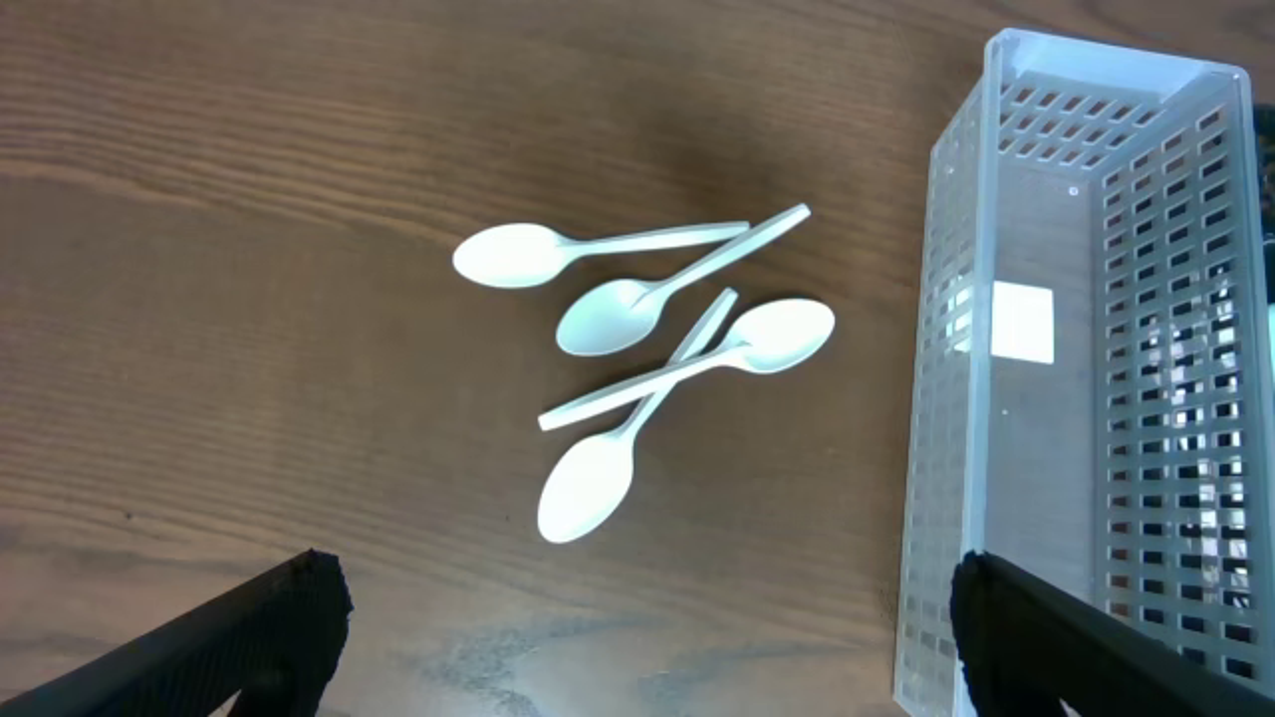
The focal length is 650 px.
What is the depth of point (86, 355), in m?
0.348
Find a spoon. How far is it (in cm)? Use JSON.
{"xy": [612, 315], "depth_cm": 35.4}
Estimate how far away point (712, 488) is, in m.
0.344
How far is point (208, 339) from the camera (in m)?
0.352
